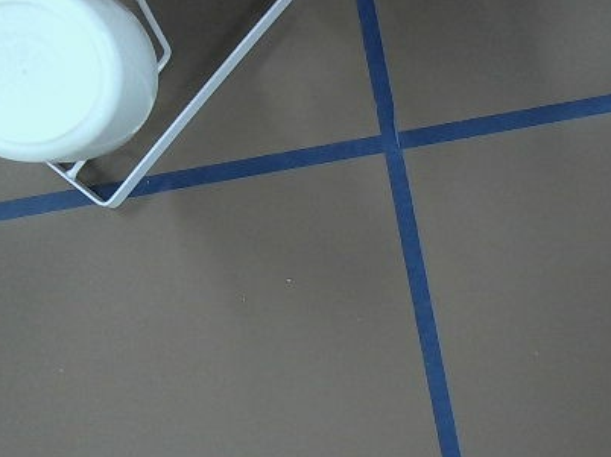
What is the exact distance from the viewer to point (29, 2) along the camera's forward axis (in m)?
0.217

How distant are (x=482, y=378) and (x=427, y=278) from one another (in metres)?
0.059

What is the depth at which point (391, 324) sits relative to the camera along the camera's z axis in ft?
1.210

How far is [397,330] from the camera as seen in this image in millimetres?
369

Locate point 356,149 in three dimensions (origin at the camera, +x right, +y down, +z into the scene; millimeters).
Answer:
(27, -42, 375)

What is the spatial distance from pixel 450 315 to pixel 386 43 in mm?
150

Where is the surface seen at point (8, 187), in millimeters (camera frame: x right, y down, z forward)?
(-155, -22, 384)

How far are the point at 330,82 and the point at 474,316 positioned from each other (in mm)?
146

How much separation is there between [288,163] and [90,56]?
0.166 metres

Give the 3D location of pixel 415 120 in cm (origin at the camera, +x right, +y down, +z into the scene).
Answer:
(5.9, -5.8, 37.5)

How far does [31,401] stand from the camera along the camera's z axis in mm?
376

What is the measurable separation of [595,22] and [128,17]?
0.249m

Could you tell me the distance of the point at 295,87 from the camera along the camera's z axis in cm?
37.9

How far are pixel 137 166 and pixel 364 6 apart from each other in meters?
0.147

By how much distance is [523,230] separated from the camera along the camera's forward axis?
36.8 centimetres

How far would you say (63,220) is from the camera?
0.381m

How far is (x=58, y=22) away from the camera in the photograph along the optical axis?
219mm

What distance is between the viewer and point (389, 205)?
37.3 centimetres
